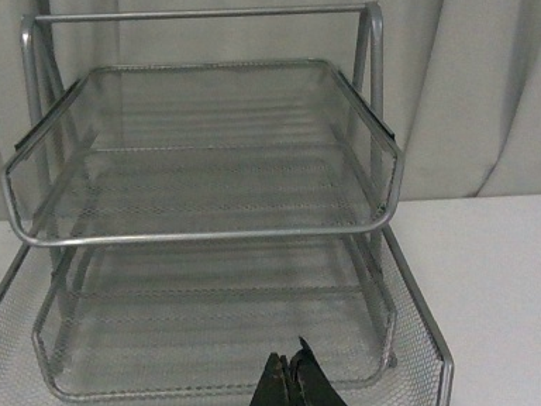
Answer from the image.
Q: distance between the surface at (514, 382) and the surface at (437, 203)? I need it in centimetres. 32.3 cm
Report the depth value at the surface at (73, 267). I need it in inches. 21.8 in
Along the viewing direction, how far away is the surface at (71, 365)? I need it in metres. 0.463 m
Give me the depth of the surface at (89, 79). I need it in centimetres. 59.4 cm
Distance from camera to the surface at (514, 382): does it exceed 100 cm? no
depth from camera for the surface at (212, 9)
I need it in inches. 23.7 in
